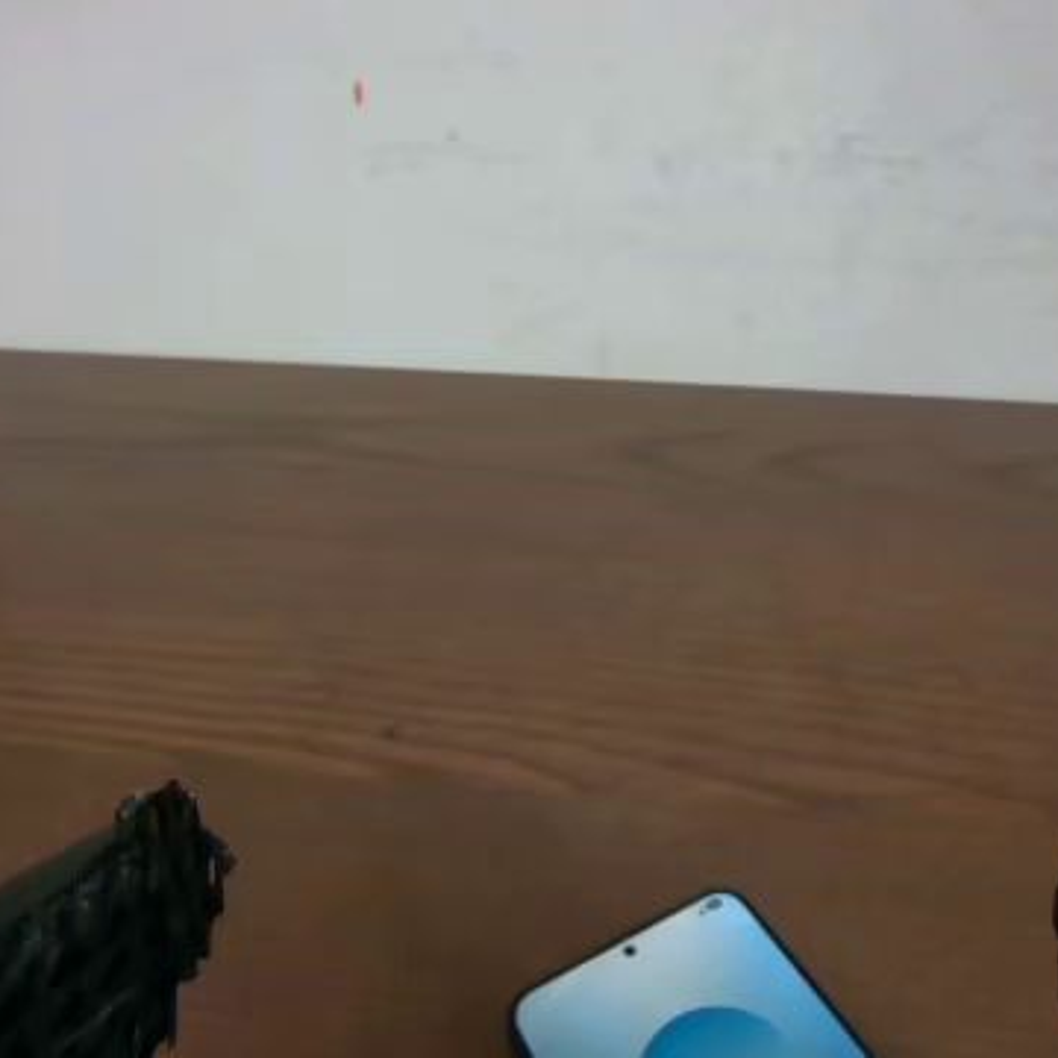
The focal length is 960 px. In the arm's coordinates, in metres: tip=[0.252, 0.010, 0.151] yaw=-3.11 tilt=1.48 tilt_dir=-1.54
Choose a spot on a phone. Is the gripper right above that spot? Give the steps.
Phone: at (689, 994)
Spot straight below the gripper: below the image
Gap right in the image ≈ 0.019 m
Gap up in the image ≈ 0.087 m
Image right, in the arm's axes = (cos(yaw), sin(yaw)) = (cos(-3.11), sin(-3.11)) = (-1.000, -0.032)
Image up, in the arm's axes = (-sin(yaw), cos(yaw)) = (0.032, -1.000)
Move = gap right · image right + gap up · image up = 0.019 · (-1.000, -0.032) + 0.087 · (0.032, -1.000) = (-0.016, -0.088) m
Goal = tip + move = (0.252, 0.010) + (-0.016, -0.088) = (0.236, -0.078) m
Distance to move = √((-0.016)² + (-0.088)²) = 0.089 m
Lined up (within 0.02 m)? 0.089 ≥ 0.02, so no
